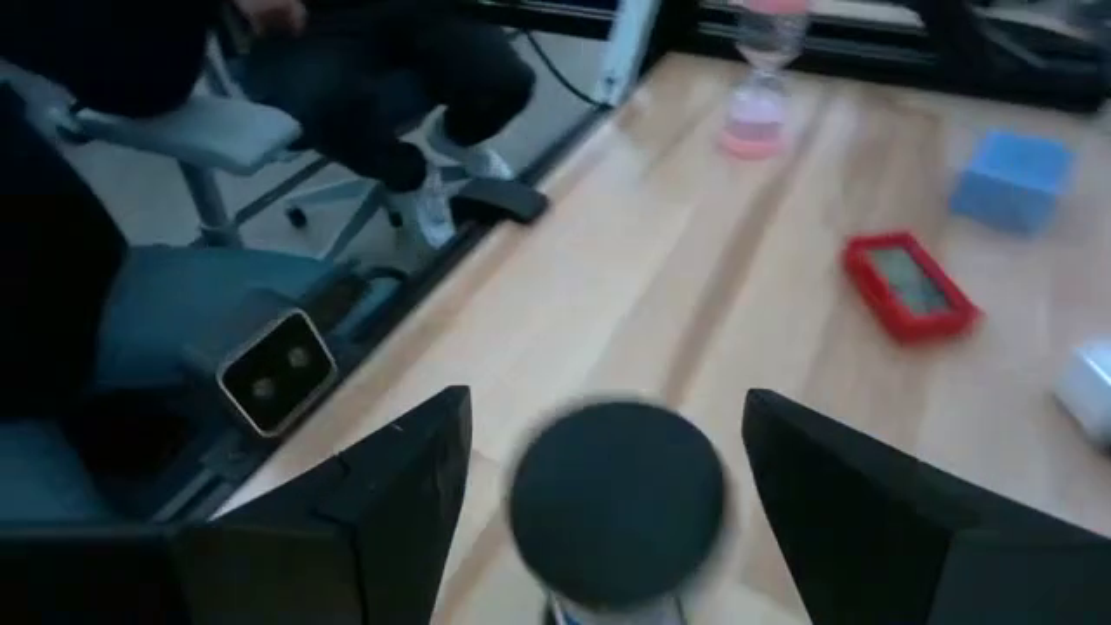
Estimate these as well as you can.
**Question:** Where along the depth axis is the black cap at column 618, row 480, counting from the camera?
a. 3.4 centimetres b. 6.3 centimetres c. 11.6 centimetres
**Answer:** c

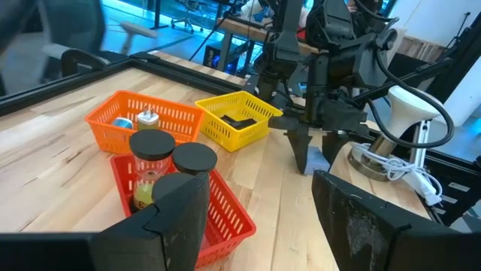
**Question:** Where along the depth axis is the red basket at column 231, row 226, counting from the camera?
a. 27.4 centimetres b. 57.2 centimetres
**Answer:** a

